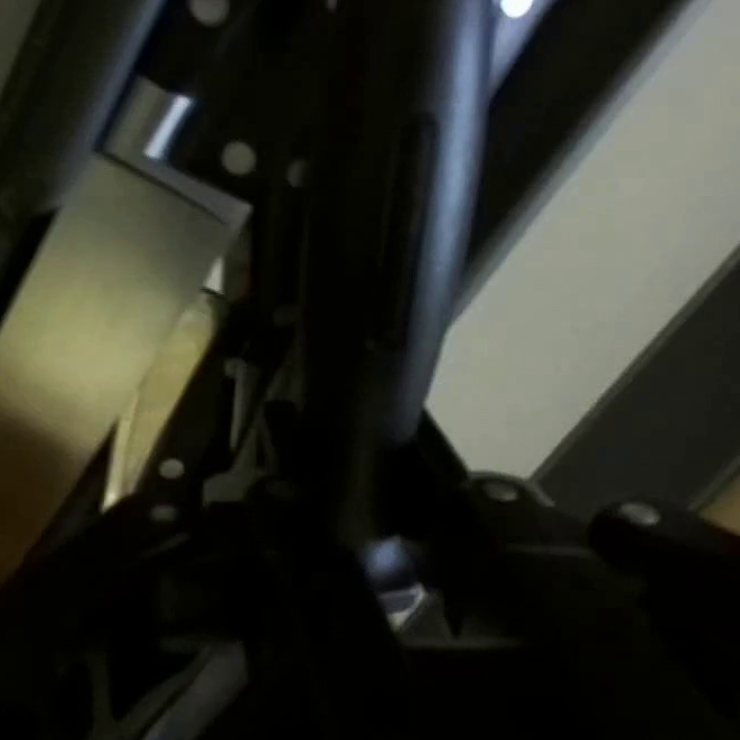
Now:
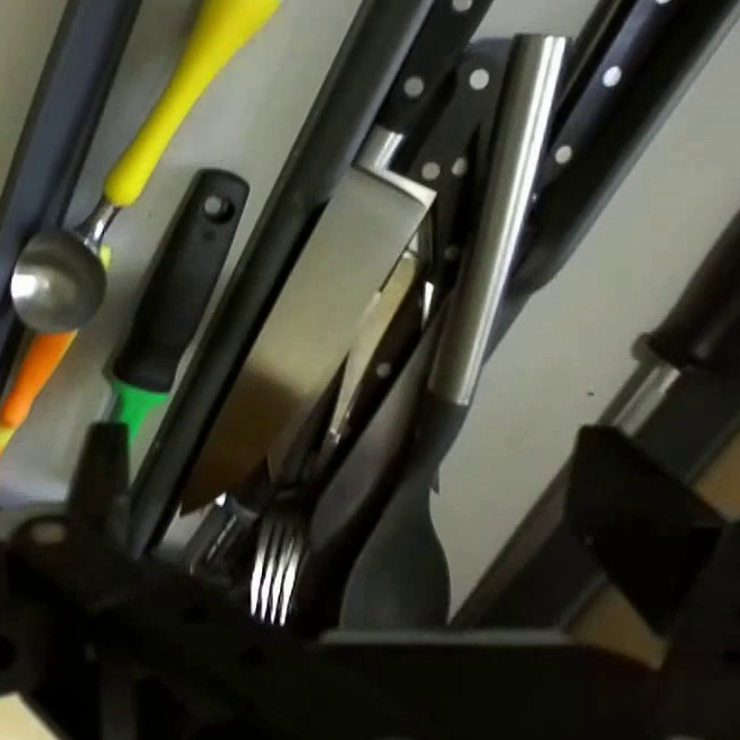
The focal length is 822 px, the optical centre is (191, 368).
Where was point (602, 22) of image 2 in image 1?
out of view
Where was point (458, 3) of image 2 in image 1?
out of view
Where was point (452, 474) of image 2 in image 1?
hidden
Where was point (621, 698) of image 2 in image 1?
on the gripper
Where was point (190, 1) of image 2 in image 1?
out of view
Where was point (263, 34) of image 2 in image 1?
out of view
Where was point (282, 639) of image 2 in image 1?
on the gripper
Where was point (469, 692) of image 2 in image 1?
on the gripper
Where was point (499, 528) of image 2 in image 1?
hidden
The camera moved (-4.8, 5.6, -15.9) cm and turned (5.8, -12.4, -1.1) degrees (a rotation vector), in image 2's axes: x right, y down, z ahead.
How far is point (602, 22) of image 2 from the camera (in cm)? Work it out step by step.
Same point in image 1: out of view, so can't triangulate
Estimated depth ≈ 33.4 cm
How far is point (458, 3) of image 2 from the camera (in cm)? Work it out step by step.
Same point in image 1: out of view, so can't triangulate
Estimated depth ≈ 31.9 cm
